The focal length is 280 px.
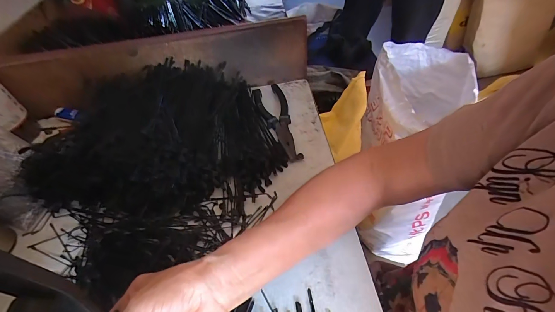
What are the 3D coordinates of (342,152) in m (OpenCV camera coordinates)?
(0.145, -0.007, 0.630)

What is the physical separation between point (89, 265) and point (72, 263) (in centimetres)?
3.4

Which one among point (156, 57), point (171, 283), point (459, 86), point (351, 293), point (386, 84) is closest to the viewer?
point (171, 283)

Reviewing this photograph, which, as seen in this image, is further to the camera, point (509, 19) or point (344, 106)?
point (509, 19)

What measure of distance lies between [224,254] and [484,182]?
213mm

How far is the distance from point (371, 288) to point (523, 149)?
0.629ft

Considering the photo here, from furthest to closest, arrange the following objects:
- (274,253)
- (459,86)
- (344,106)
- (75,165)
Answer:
(459,86) → (344,106) → (75,165) → (274,253)

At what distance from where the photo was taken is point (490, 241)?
7.55 inches

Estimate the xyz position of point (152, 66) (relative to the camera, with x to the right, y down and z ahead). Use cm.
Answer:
(-22.0, -15.8, 49.9)

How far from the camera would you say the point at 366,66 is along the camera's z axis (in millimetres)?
1050

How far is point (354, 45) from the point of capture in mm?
909

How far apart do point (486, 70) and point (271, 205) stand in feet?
6.371

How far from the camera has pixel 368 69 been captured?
1.071 m

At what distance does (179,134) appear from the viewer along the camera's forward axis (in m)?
0.384

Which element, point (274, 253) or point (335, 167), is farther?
point (335, 167)

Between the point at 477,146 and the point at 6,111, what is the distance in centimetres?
66.1

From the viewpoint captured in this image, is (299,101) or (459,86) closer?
(299,101)

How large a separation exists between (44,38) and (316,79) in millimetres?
620

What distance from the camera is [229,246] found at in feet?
0.822

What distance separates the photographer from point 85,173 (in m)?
0.355

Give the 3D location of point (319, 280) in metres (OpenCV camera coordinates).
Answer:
(0.046, 0.135, 0.307)

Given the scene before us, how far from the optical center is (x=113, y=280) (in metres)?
0.321

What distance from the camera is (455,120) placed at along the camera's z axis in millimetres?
241
